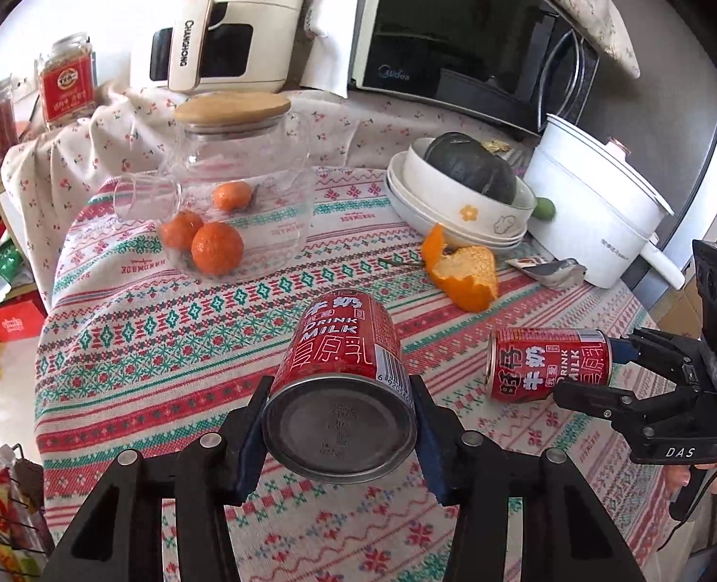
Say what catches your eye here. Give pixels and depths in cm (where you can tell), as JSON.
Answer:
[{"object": "patterned tablecloth", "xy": [169, 338], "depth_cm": 16.5}, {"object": "white electric pot", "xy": [598, 199]}, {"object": "microwave", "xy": [468, 45]}]

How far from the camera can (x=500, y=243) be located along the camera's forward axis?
26.0 cm

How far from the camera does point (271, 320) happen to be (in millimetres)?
193

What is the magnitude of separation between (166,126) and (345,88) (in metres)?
0.209

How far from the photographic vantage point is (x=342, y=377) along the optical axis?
8.5 centimetres

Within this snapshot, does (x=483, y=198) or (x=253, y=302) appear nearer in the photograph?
(x=253, y=302)

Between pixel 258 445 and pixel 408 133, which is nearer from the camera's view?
pixel 258 445

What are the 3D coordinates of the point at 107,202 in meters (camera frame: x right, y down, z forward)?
(-0.273, -0.103, 0.227)

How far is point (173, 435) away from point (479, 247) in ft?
0.900

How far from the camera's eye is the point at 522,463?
0.210 feet

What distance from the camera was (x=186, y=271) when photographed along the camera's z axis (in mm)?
203

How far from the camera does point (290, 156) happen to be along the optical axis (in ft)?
0.635

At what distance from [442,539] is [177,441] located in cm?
15.6

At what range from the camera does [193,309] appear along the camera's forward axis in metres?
0.184

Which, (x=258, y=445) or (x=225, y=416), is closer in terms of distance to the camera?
(x=258, y=445)

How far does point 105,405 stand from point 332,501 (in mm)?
146

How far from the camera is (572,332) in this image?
5.92 inches

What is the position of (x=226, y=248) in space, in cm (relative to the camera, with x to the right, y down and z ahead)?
(-9.6, -3.2, 20.1)
